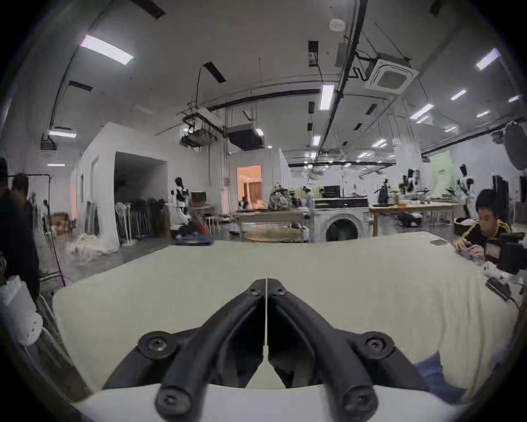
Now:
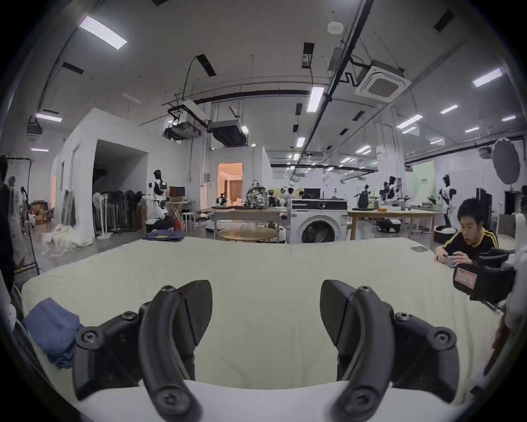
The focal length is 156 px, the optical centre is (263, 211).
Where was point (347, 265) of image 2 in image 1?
[370, 261]
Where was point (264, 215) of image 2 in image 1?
[287, 216]
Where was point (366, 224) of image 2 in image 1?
[388, 219]
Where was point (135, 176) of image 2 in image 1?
[156, 184]
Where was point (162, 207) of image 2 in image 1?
[185, 213]
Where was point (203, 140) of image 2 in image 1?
[220, 145]
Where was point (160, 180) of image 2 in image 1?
[181, 187]
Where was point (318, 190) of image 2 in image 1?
[337, 187]
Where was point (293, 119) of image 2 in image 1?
[306, 118]
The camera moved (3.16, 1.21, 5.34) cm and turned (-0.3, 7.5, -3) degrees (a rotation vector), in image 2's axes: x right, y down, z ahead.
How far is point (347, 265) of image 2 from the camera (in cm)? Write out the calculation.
Match in image 1: (370, 261)
Lens distortion: too large to triangulate
Depth by eye ≈ 62.3 cm
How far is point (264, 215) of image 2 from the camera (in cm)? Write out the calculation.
Match in image 1: (287, 216)
Lens distortion: small
Without the rotation = (287, 216) rotated by (0.3, -7.5, 3) degrees = (266, 216)
Parallax in x = 266 - 264 = 2 px, too small to triangulate
Depth by eye ≈ 164.2 cm
